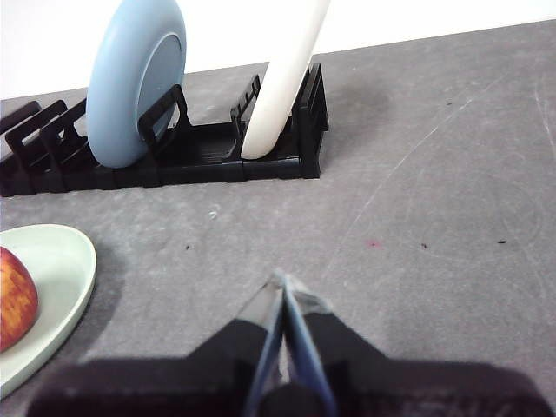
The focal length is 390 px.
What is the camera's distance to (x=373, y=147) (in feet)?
1.38

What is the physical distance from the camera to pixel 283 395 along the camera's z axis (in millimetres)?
142

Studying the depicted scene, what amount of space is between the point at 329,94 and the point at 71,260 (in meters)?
0.39

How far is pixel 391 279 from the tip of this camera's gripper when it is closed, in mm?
158

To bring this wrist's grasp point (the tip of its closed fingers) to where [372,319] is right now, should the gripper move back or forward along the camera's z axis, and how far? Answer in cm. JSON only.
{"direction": "forward", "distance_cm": 11.5}

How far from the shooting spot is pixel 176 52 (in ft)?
1.39

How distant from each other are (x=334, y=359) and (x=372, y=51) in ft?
2.27

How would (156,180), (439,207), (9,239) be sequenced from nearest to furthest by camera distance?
(439,207) → (9,239) → (156,180)

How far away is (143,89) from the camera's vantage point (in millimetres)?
373

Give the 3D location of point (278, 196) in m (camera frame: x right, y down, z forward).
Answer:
(-0.006, -0.010, 0.379)

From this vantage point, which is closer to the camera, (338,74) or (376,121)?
(376,121)

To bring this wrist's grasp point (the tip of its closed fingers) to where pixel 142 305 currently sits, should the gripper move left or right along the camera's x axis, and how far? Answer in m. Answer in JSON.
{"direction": "left", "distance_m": 0.107}

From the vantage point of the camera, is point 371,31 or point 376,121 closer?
point 376,121

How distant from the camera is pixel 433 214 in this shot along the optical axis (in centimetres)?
31.7

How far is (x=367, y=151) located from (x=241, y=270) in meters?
0.20

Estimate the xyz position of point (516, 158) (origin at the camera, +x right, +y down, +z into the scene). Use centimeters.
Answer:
(20.9, -4.4, 35.5)

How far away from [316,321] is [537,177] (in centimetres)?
31.5

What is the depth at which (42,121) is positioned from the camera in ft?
1.55

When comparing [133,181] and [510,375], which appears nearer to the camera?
[510,375]

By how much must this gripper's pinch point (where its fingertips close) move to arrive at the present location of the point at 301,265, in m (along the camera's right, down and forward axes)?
(0.012, 0.019, 0.165)

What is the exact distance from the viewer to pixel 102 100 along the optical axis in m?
0.34

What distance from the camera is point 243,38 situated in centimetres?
73.5

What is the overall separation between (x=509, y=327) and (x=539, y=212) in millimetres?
114

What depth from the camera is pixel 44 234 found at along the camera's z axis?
1.186 ft

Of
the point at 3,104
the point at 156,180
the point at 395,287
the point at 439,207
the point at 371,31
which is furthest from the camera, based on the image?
the point at 3,104

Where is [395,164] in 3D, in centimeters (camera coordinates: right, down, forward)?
(10.9, -4.2, 38.6)

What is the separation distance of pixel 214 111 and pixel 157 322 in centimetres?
38.6
